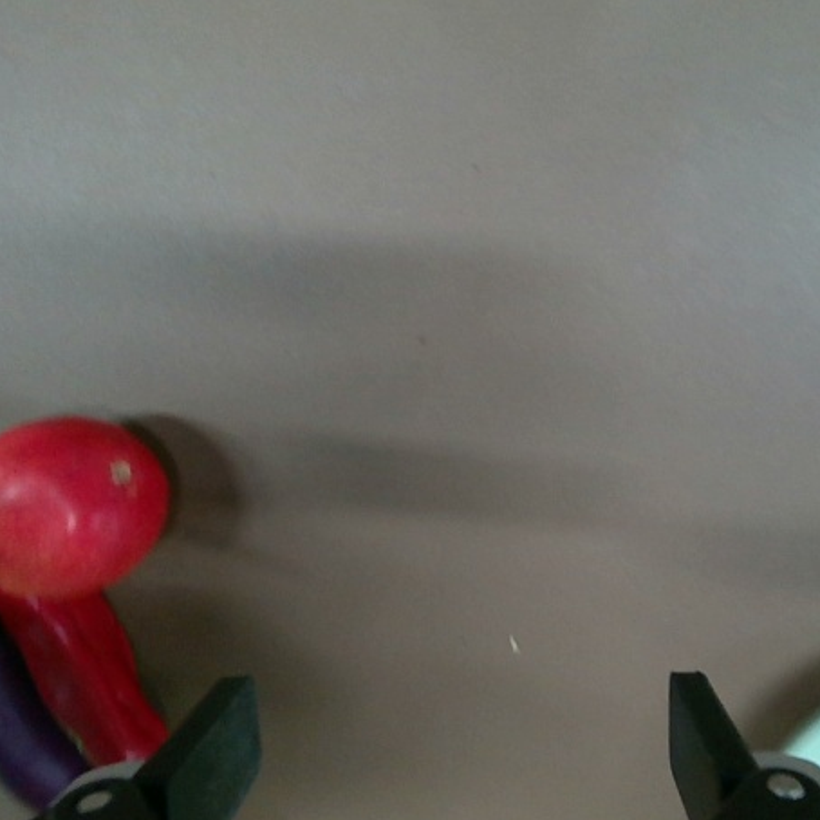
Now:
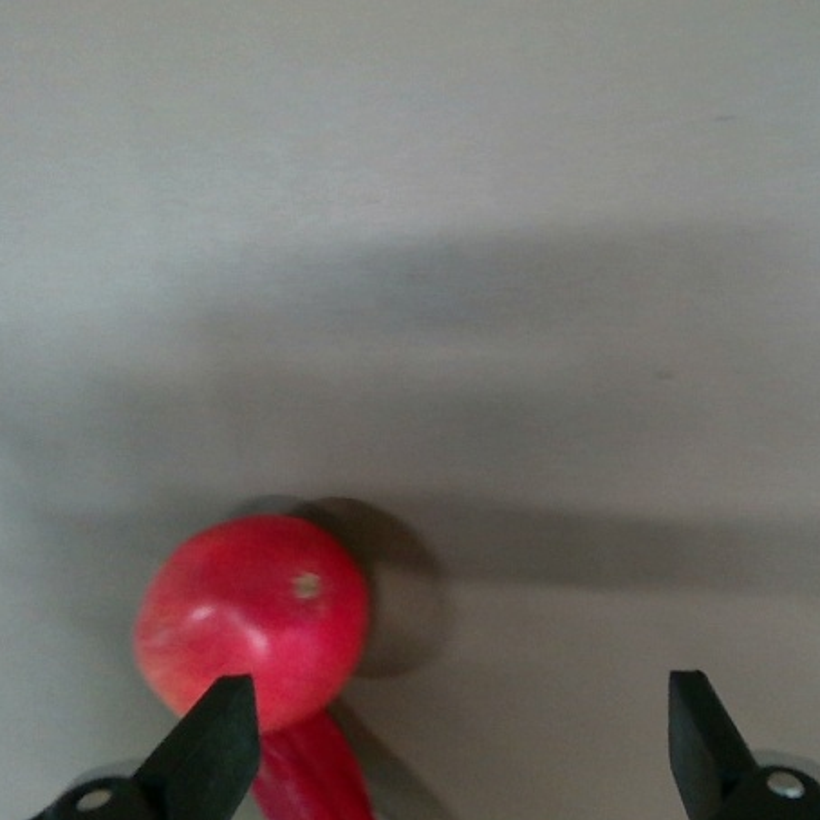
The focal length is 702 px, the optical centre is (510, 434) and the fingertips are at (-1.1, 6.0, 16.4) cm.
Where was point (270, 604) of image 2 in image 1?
[85, 486]
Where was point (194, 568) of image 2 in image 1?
[16, 452]
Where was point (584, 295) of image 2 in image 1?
[369, 282]
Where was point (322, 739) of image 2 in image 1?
[98, 617]
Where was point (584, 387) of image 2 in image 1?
[364, 349]
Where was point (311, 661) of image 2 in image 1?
[116, 537]
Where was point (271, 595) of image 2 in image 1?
[88, 479]
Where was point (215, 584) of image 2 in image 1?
[37, 466]
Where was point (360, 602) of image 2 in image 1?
[163, 498]
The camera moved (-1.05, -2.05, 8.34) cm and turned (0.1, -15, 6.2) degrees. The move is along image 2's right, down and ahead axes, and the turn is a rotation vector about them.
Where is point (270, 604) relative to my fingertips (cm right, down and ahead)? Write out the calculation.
Match in image 1: (85, 486)
Lens distortion: small
Corrected for the turn = (85, 486) rotated by (-0.1, 15, -6.2) degrees = (313, 513)
Parallax in y = 513 - 604 = -91 px
Pixels from centre = 513 - 434 = 79 px
Depth = (focal length * move down - pixels from centre * move ahead) / parallax = (702 * (-2.05) - 79 * 8.34) / (-91) = (-1439.1 - 658.86) / (-91) = -2097.96 / (-91) = 23.1 cm
Right of the camera = (x - centre x) * depth / focal length = (270 - 510) * 23.1 / 702 = -7.9 cm
Down from the camera = (y - centre y) * depth / focal length = (604 - 434) * 23.1 / 702 = 5.6 cm
From the fingertips = (right, down, depth) - fingertips = (-7.9, 5.6, 23.1) - (-1.1, 6.0, 16.4) = (-6.8, -0.4, 6.7) cm
Would closing now pinch that exact spot? no
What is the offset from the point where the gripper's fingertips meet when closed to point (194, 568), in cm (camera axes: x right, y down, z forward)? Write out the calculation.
Match in image 1: (16, 452)
Lens distortion: small
Corrected for the turn = (16, 452) rotated by (-0.1, 15, -6.2) degrees = (256, 488)
Parallax in y = 488 - 568 = -80 px
Pixels from centre = 488 - 434 = 54 px
Depth = (focal length * move down - pixels from centre * move ahead) / parallax = (702 * (-2.05) - 54 * 8.34) / (-80) = (-1439.1 - 450.36) / (-80) = -1889.46 / (-80) = 23.6 cm
Right of the camera = (x - centre x) * depth / focal length = (194 - 510) * 23.6 / 702 = -10.6 cm
Down from the camera = (y - centre y) * depth / focal length = (568 - 434) * 23.6 / 702 = 4.5 cm
From the fingertips = (right, down, depth) - fingertips = (-10.6, 4.5, 23.6) - (-1.1, 6.0, 16.4) = (-9.5, -1.5, 7.2) cm
Would closing now pinch that exact spot? no
